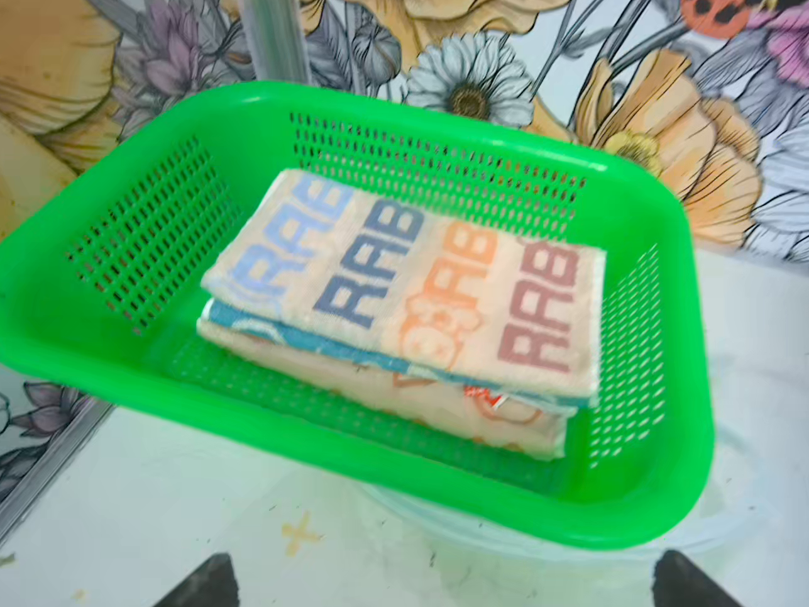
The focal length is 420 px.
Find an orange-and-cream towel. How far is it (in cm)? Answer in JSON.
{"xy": [447, 412], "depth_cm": 26.8}
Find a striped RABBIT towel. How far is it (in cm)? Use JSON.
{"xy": [408, 288], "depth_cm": 28.9}
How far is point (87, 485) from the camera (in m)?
0.253
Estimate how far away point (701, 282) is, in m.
0.387
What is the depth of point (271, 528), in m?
0.247
